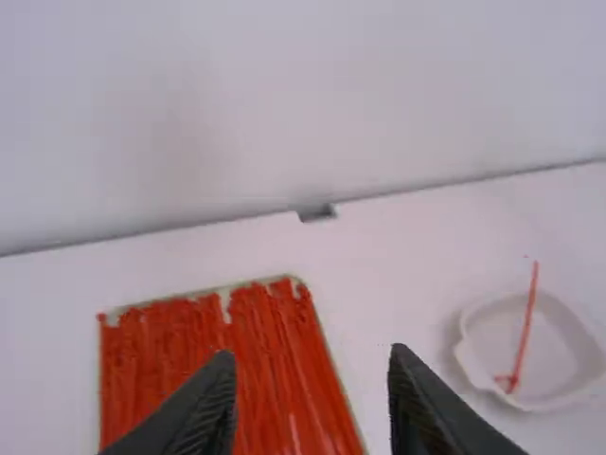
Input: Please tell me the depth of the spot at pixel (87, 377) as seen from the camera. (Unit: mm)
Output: 409 mm
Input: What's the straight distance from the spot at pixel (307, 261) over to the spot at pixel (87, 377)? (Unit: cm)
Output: 31.0 cm
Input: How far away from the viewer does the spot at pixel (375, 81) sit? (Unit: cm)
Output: 51.3 cm
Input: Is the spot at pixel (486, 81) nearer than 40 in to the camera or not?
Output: yes
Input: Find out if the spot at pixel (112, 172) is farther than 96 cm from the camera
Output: no
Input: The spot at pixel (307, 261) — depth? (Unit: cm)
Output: 56.0 cm
